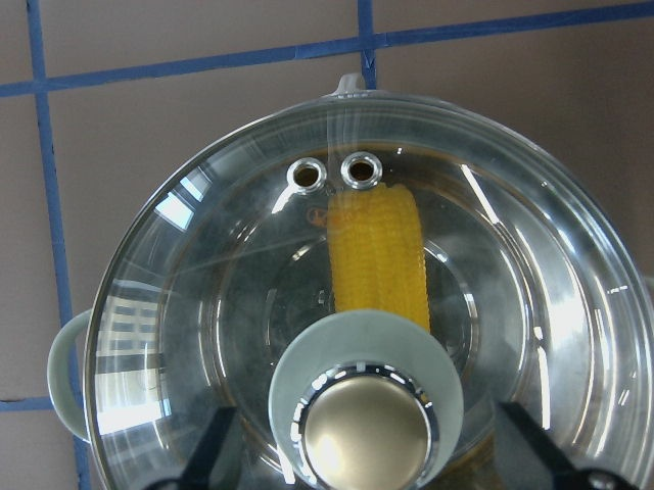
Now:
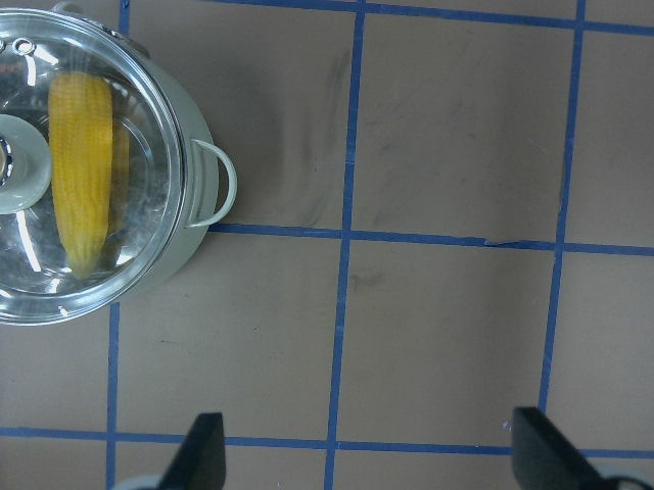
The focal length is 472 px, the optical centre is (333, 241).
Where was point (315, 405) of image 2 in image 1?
out of view
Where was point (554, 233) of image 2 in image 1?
out of view
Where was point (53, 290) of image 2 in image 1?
out of view
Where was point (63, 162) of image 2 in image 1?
hidden
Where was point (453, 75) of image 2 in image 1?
out of view
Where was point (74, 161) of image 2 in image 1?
hidden
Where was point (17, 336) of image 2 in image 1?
out of view
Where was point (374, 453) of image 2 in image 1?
out of view
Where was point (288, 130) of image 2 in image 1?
[639, 207]
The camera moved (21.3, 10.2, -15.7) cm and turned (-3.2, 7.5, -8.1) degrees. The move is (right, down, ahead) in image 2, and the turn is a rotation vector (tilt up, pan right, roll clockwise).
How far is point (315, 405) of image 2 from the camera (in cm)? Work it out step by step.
Match in image 1: out of view, so can't triangulate
Estimated depth ≈ 52.5 cm
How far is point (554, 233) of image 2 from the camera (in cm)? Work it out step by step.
Match in image 1: out of view, so can't triangulate
Estimated depth ≈ 51.8 cm
